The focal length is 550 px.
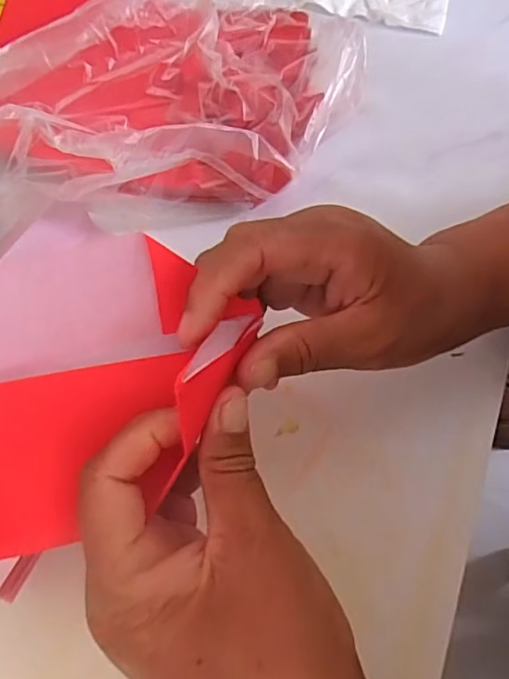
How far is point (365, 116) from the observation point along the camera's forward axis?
40.2 centimetres

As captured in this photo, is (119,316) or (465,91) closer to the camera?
(119,316)

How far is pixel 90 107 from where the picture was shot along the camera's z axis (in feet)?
1.123

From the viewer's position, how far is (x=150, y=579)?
17.6cm

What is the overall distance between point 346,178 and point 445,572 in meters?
0.246

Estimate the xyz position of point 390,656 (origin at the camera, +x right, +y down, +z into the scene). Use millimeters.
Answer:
(59, 140, 264)

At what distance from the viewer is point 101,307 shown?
0.205m

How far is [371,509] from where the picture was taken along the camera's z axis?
0.995 ft

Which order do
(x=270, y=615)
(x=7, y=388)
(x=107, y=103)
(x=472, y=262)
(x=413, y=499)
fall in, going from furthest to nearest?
(x=107, y=103)
(x=413, y=499)
(x=472, y=262)
(x=7, y=388)
(x=270, y=615)

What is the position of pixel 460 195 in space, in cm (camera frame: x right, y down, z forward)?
(14.0, -10.0, 38.6)

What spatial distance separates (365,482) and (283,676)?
5.84 inches

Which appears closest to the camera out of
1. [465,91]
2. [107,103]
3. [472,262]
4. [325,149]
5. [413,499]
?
[472,262]

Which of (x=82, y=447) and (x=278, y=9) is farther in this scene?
(x=278, y=9)

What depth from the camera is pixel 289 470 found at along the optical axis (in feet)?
1.011

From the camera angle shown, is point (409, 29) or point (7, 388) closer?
point (7, 388)

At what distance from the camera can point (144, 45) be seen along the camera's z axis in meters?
0.344

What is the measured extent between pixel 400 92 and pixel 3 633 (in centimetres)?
43.1

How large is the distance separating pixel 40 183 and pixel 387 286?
0.227 metres

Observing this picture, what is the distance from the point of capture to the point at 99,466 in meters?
0.181

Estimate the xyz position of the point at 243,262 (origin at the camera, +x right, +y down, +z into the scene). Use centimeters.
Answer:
(-0.5, -2.8, 19.7)

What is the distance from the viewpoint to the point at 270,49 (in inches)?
16.19

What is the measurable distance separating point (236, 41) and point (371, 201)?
0.509 ft

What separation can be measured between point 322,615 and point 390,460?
0.458 ft
